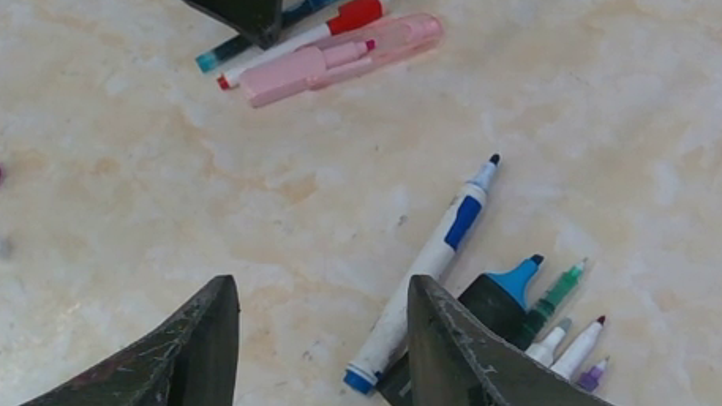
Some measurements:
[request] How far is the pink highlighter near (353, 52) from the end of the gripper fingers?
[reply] Approximately 10.3 inches.
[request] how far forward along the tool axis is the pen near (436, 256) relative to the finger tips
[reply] Approximately 4.3 inches.
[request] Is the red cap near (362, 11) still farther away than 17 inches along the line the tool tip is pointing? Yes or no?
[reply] No.
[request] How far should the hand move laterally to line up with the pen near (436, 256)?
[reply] 2.0 inches right.
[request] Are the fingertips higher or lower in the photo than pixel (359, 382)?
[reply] Higher.
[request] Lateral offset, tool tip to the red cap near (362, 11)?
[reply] 0.7 inches right.
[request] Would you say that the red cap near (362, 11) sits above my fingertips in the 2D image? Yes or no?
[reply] Yes.
